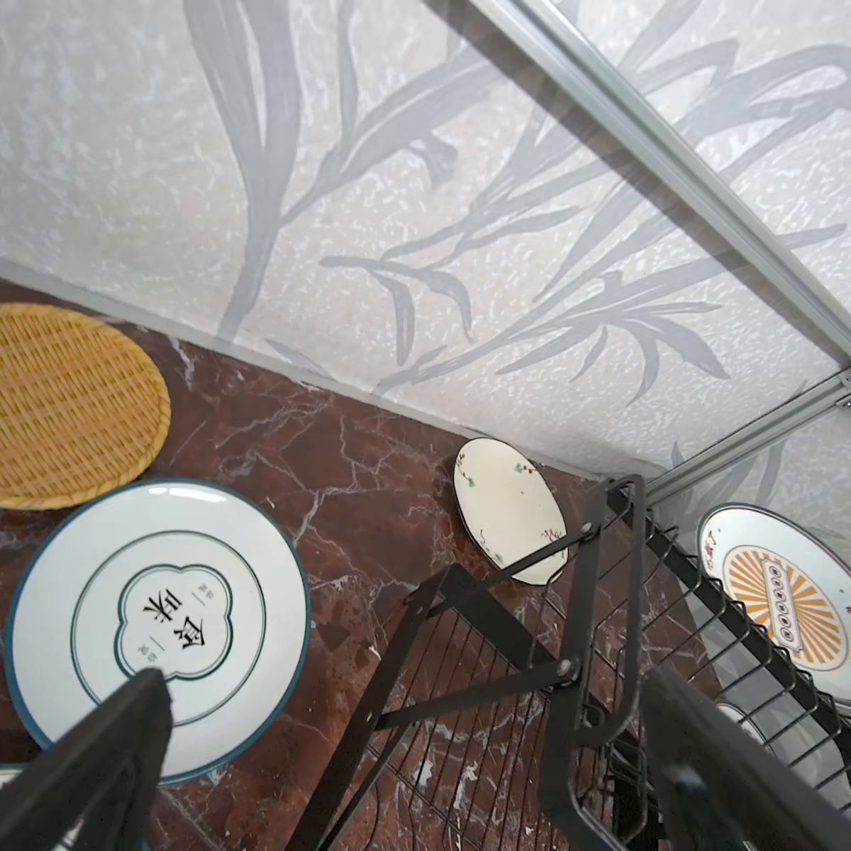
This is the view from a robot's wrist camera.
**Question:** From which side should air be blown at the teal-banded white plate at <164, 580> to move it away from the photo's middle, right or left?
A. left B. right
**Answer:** B.

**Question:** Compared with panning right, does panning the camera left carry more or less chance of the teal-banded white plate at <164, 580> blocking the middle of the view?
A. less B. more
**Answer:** B.

